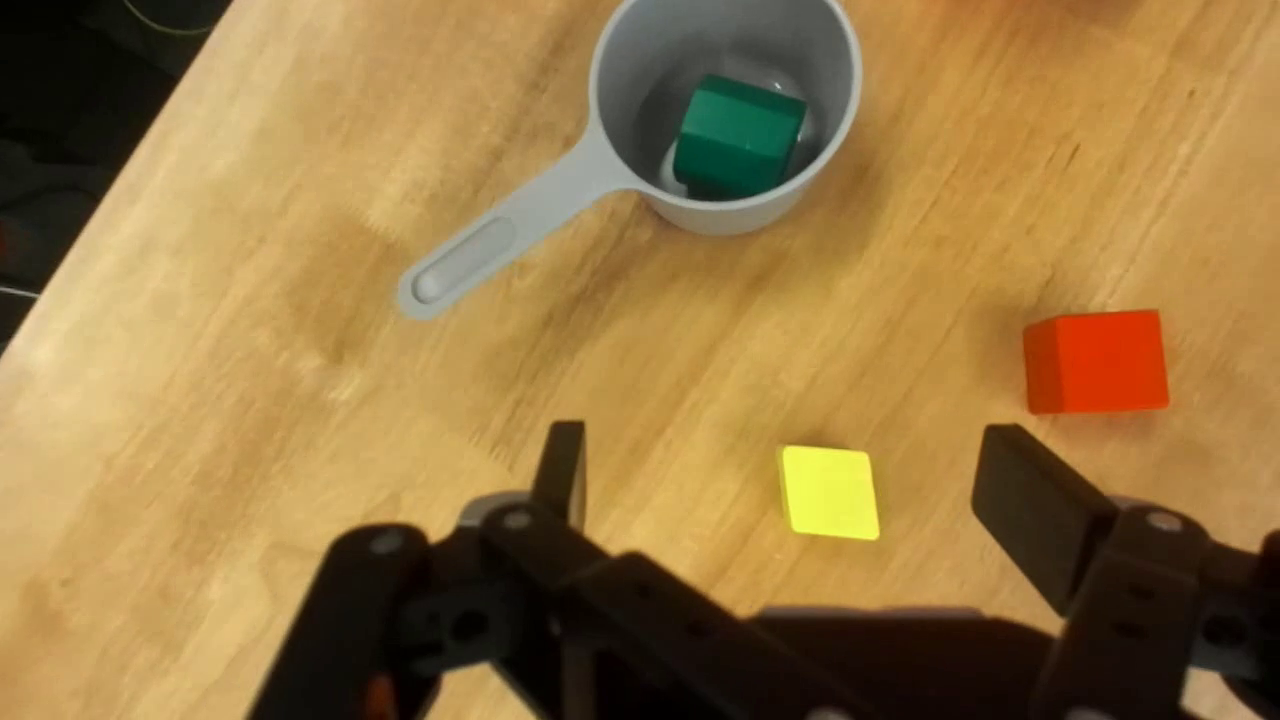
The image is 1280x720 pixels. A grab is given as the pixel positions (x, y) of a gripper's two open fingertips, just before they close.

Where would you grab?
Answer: [[1067, 305], [1080, 433]]

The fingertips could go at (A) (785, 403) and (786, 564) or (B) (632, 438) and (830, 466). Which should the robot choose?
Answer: A

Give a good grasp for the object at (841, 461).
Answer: [[750, 486], [891, 487]]

